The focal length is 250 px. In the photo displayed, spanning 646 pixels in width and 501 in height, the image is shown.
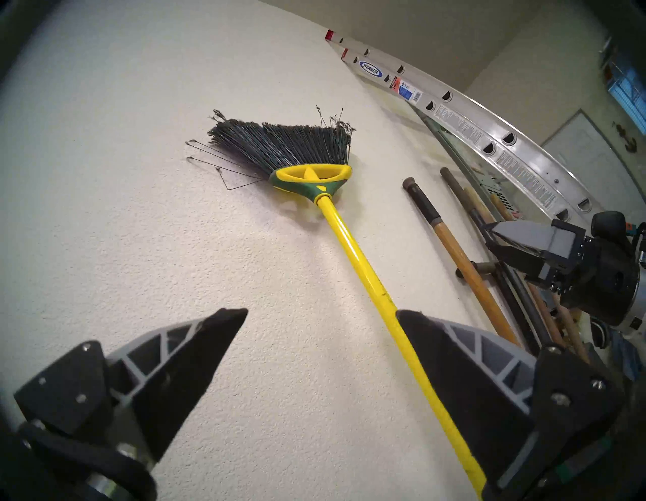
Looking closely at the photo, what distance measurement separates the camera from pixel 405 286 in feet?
1.72

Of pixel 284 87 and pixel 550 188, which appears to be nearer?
pixel 550 188

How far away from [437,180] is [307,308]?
2.758 feet

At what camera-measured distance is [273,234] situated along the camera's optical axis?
428 mm

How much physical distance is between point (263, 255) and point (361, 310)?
0.20 metres

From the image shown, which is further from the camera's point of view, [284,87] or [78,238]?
[284,87]

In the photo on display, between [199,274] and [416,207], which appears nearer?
[199,274]

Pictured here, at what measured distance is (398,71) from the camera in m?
1.00

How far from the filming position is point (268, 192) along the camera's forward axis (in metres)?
0.47

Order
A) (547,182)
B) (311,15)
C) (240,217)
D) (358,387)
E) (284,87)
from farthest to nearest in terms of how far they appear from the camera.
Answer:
(311,15) > (284,87) > (547,182) > (240,217) > (358,387)

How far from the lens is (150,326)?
10.53 inches

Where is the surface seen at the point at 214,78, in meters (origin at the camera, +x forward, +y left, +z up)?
(0.608, 0.293, 0.470)

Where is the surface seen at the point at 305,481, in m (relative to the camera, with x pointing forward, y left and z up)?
(0.252, 0.019, -0.279)

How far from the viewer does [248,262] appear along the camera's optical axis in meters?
0.38

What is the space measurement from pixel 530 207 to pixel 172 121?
9.842ft

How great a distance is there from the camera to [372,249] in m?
0.54

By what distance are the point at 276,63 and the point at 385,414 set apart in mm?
1120

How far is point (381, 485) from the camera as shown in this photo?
283 mm

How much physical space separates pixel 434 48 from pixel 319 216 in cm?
273.6

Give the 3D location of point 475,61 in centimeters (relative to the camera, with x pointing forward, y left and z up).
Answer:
(228.1, -172.1, 209.0)

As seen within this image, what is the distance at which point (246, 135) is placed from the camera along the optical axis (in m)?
0.47

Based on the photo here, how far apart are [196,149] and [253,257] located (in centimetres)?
25.2

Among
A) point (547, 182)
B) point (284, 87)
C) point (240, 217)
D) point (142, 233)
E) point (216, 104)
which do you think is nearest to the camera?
point (142, 233)
